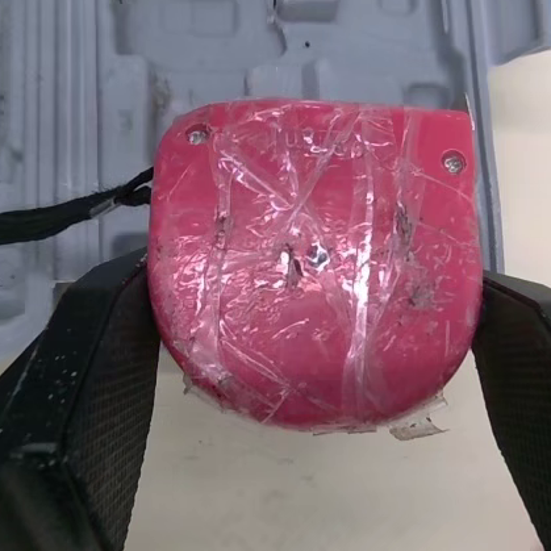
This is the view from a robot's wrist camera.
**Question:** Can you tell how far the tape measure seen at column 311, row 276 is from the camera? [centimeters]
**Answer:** 8.3

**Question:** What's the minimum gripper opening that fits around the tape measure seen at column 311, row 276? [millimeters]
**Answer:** 55

